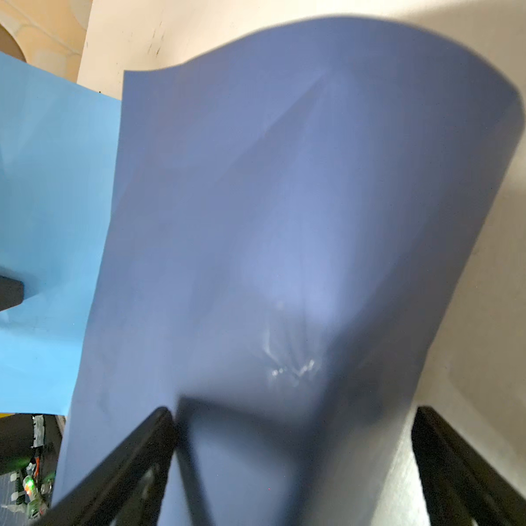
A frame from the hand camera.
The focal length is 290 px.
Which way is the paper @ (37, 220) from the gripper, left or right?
left
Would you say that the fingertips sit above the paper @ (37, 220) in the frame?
no
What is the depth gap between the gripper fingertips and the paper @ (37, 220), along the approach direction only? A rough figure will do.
approx. 5 inches
